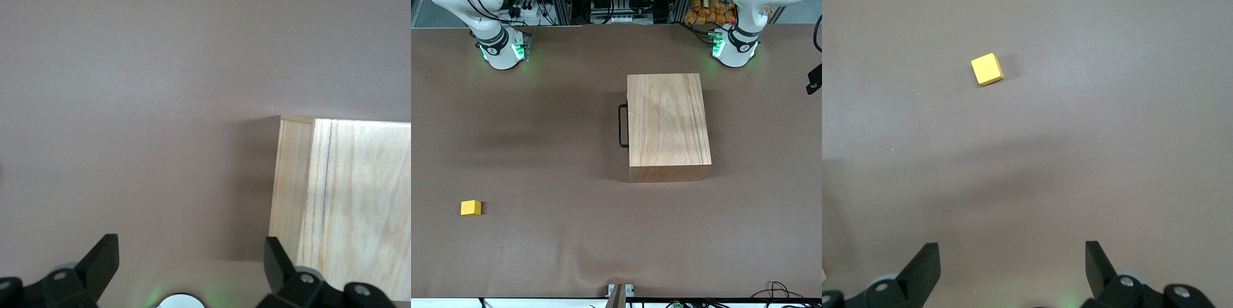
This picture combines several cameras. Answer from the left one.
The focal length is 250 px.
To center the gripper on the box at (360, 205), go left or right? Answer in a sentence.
To line up with the box at (360, 205), the gripper must shift right.
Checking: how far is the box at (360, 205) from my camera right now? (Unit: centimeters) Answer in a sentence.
The box at (360, 205) has a depth from the camera of 45 cm.
